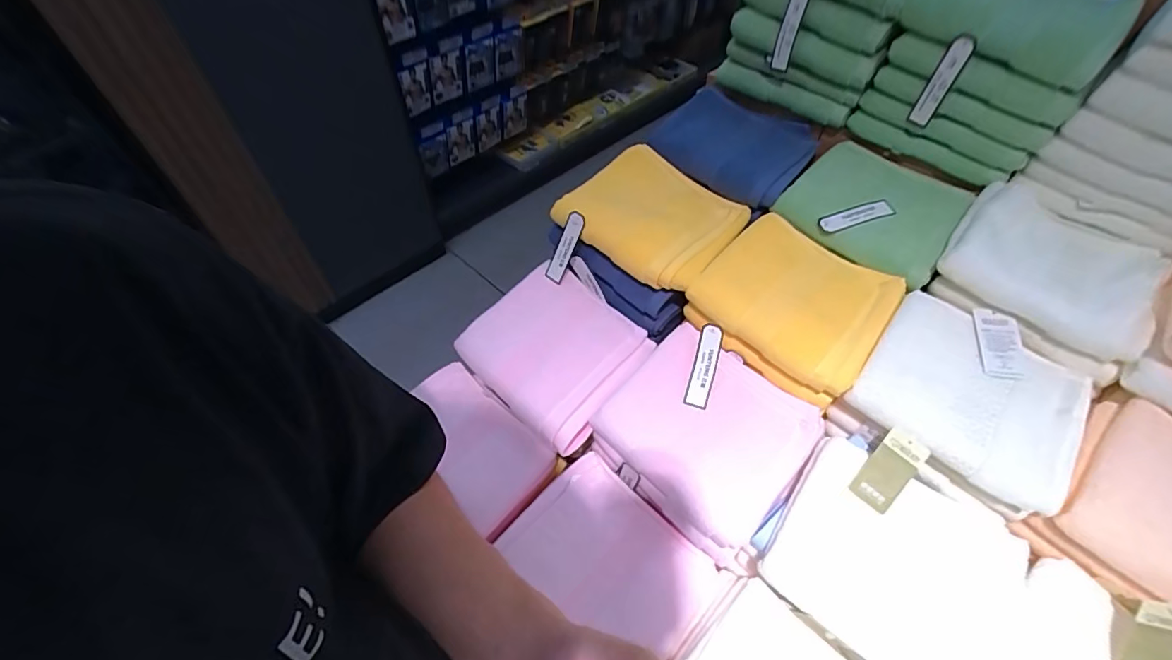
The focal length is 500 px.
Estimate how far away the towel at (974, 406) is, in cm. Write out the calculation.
Opposite edges: (875, 346), (1077, 456)
Real span ≈ 23.1 cm
Apparent span = √((1077 − 875)² + (456 − 346)²) = 230 px
Distance from the camera = focal length × real span ÷ apparent span = 500 × 23.1 ÷ 230 = 50.2 cm
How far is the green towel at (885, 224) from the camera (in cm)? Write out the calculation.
Opposite edges: (795, 180), (944, 251)
Real span ≈ 20.9 cm
Apparent span = √((944 − 795)² + (251 − 180)²) = 165 px
Distance from the camera = focal length × real span ÷ apparent span = 500 × 20.9 ÷ 165 = 63.3 cm
